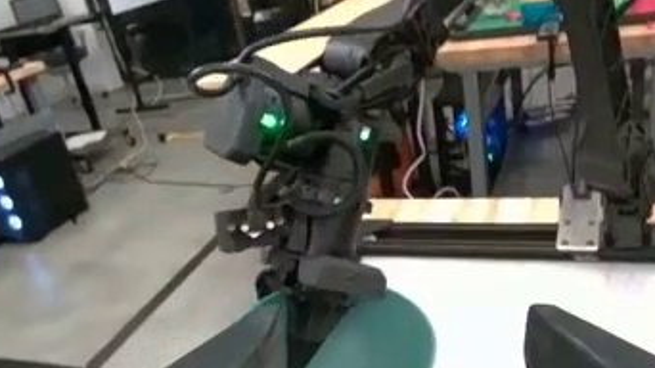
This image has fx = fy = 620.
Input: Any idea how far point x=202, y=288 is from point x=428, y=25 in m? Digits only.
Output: 2.26
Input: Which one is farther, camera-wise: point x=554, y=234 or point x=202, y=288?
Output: point x=202, y=288
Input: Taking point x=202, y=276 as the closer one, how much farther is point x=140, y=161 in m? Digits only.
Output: 1.75
